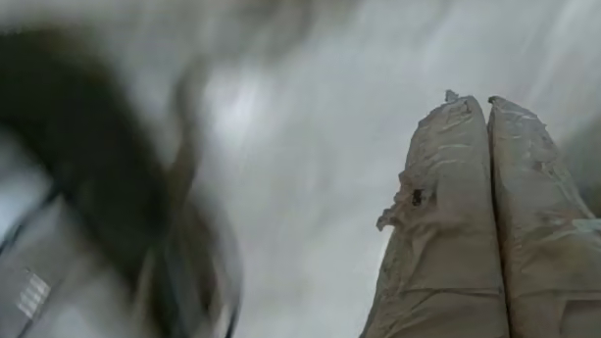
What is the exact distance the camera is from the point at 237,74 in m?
0.62

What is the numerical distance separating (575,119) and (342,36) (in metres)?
0.29

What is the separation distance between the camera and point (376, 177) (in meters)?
0.71

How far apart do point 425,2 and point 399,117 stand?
0.426 ft

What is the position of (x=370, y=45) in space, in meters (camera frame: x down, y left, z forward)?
(-0.120, -0.068, 0.608)

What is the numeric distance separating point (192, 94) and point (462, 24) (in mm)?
267

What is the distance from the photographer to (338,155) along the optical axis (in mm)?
686

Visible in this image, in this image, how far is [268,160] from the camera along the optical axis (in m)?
0.68

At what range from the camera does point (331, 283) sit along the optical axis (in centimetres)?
79.3

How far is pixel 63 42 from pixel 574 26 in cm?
47.6

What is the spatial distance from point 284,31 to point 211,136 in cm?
13.5

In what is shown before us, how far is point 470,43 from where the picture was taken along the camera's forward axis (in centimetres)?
61.0

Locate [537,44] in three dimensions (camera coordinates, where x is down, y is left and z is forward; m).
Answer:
(-0.128, -0.241, 0.612)

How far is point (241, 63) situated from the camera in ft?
2.02

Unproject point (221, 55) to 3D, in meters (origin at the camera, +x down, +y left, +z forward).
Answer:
(-0.106, 0.070, 0.609)

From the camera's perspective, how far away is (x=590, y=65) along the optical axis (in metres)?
0.63

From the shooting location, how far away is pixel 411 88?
63.9 cm
